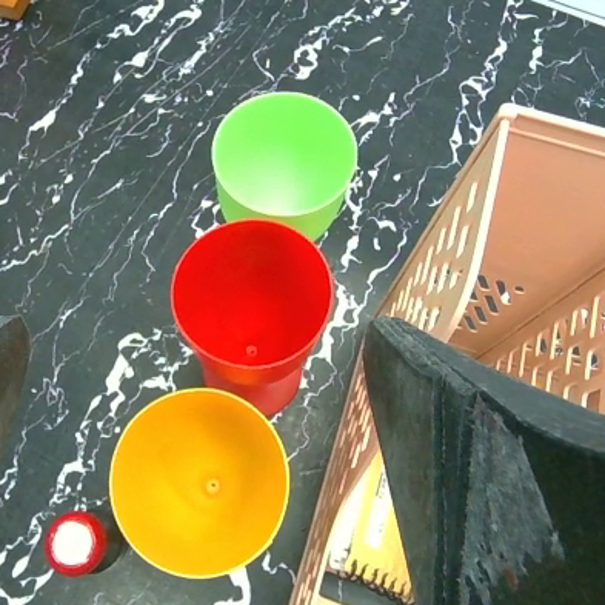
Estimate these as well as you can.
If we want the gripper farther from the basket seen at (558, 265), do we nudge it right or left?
Left.

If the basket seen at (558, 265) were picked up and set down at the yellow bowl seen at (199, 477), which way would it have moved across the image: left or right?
Left.

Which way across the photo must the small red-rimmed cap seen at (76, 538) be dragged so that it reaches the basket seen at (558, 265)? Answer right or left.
Right.

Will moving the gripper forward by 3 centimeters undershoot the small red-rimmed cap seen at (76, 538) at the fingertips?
No.

